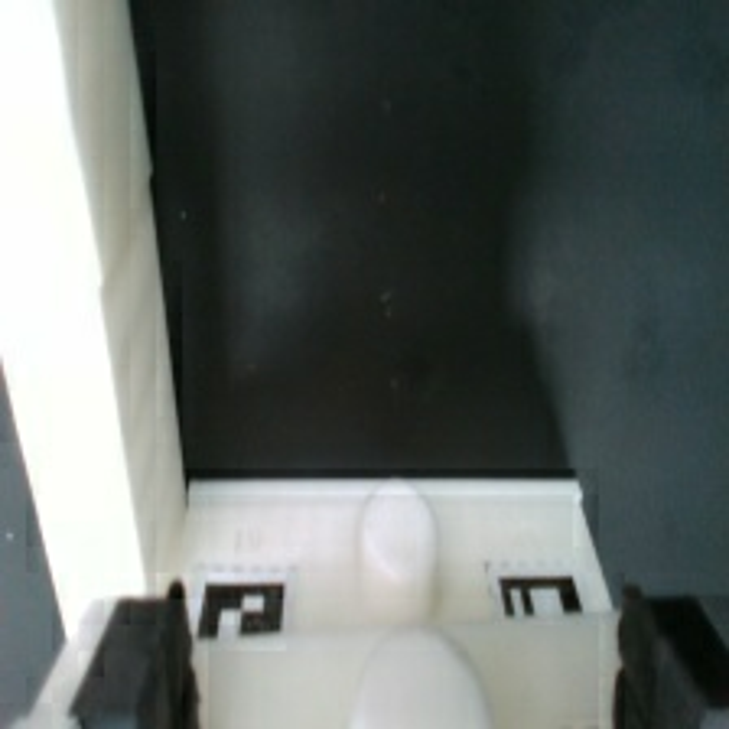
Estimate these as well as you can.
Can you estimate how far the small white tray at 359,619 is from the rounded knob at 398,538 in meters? My estimate is 0.013 m.
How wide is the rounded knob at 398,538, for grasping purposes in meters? Approximately 0.016 m.
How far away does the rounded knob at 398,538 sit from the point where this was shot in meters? 0.110 m from the camera.
